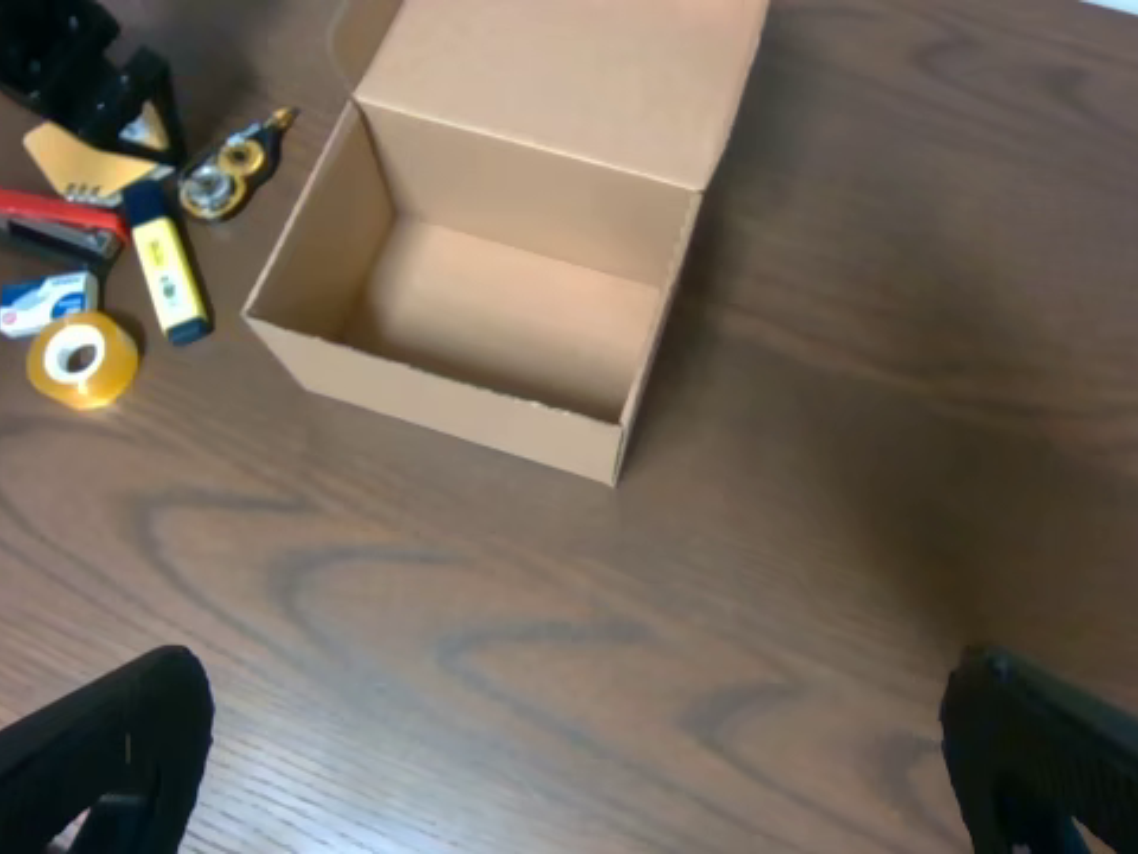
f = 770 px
**Teleop here, how wide is the tape roll near column 84, row 354 so I can set the jaws? (in centimeters) Roughly is fine.**
6

**Q: distance between the small tan cardboard box near column 458, row 307 and the tape roll near column 84, row 354? (in centimeters) Roughly is fine.**
22

